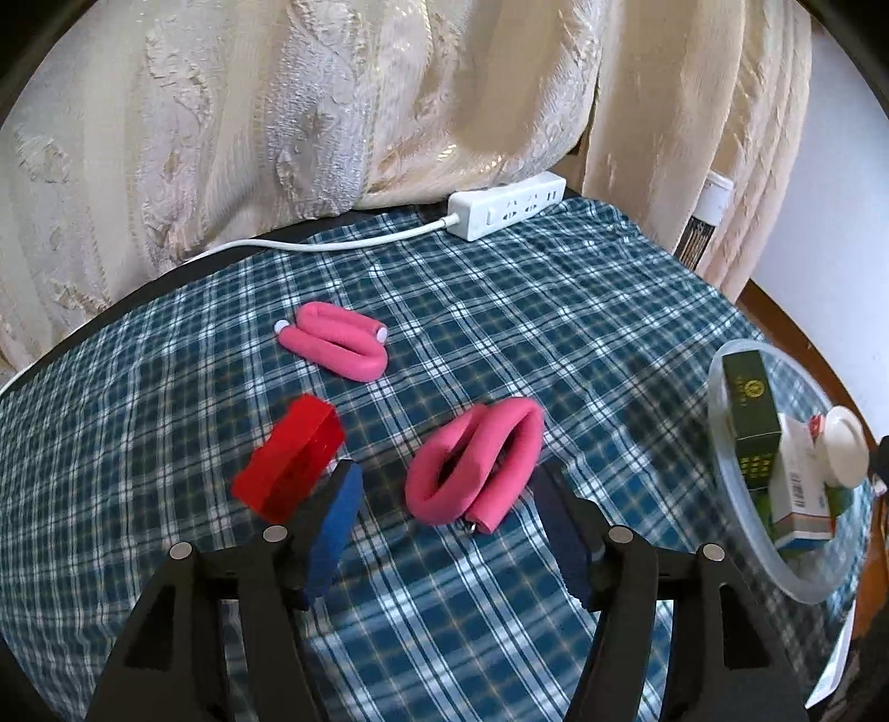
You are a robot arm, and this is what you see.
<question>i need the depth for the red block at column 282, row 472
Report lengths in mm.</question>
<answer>~134 mm.</answer>
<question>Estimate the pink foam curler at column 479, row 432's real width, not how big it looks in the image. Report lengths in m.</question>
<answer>~0.049 m.</answer>
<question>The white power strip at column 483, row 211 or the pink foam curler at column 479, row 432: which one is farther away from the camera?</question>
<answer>The white power strip.</answer>
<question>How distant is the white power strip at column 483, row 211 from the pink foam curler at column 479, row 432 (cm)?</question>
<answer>~23.7 cm.</answer>
